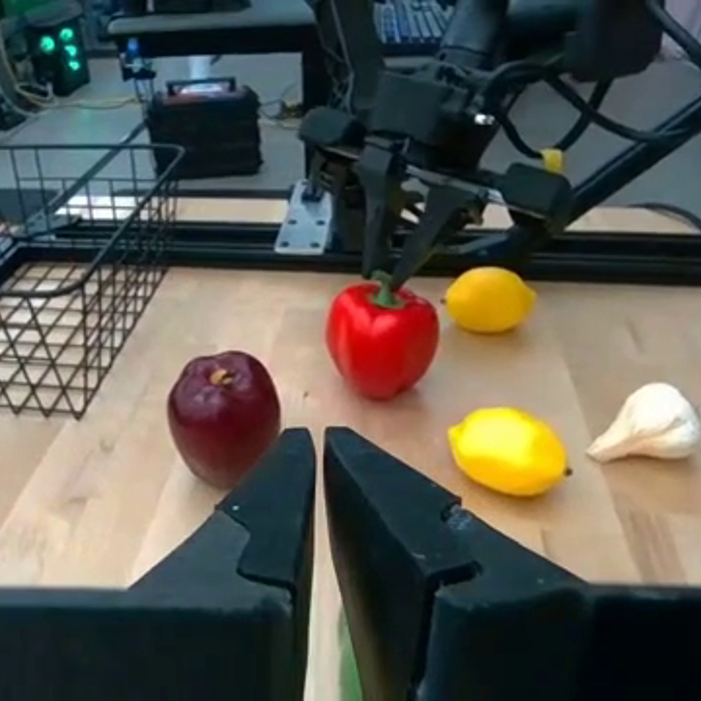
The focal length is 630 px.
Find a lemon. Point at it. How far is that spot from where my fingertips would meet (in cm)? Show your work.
Where the fingertips would meet: at (316, 468), depth ≈ 11.0 cm
Lemon: at (511, 456), depth ≈ 37.2 cm
Ahead = object depth - fingertip depth = 37.2 - 11.0 = 26.2 cm
Right of the fingertips ≈ 13.9 cm
Down from the fingertips ≈ 3.9 cm
Total distance = sqrt(ahead^2 + right^2 + down^2) = sqrt(26.2^2 + 13.9^2 + 3.9^2) = 29.9 cm
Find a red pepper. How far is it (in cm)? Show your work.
Location: (380, 320)
Edge pixels: (329, 314), (428, 363)
Size in pixels = sqrt((428 - 329)^2 + (363 - 314)^2) = 110 px
True size ≈ 7.9 cm
Depth = focal length * true size / size in pixels = 630 * 7.9 / 110 = 45.2 cm
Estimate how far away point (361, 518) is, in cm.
8.3
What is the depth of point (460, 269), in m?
0.604
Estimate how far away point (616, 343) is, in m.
0.516
